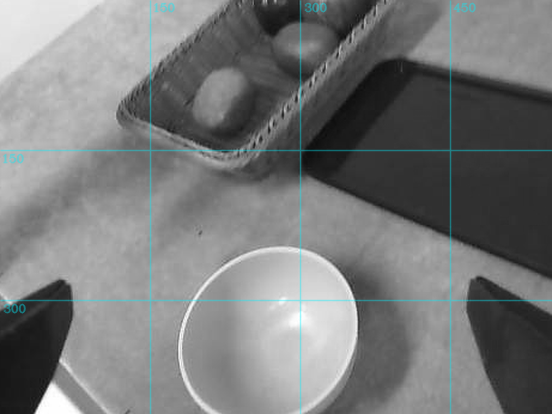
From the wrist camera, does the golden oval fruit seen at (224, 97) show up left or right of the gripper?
left
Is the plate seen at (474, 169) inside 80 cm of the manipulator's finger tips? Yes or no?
yes
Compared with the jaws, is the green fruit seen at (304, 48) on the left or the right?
right
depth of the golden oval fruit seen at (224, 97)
51.3 cm
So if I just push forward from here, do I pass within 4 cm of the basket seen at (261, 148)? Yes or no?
no
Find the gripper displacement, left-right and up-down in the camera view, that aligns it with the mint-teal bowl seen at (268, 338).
0.1 cm to the left; 18.7 cm down
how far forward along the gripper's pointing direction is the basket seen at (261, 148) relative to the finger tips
31.9 cm
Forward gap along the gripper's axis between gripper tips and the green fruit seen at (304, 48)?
42.6 cm
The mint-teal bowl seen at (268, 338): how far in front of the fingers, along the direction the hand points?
21.7 cm
